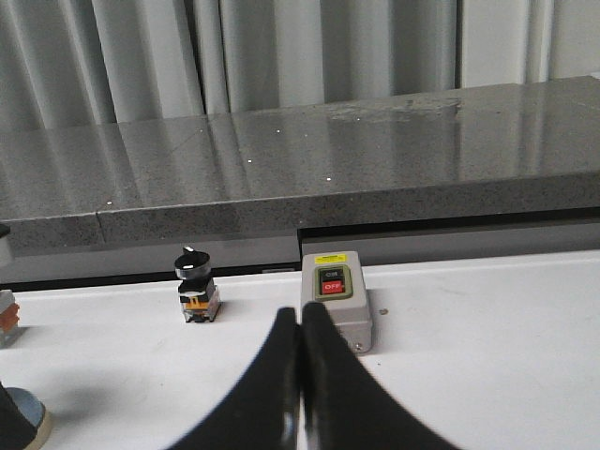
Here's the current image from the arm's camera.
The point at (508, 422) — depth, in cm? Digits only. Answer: 31.8
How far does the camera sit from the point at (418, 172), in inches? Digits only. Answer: 21.0
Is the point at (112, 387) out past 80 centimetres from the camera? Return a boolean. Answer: false
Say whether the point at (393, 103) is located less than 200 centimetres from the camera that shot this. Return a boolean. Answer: true
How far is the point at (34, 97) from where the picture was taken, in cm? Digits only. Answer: 112.5
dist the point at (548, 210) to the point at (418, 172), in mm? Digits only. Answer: 140
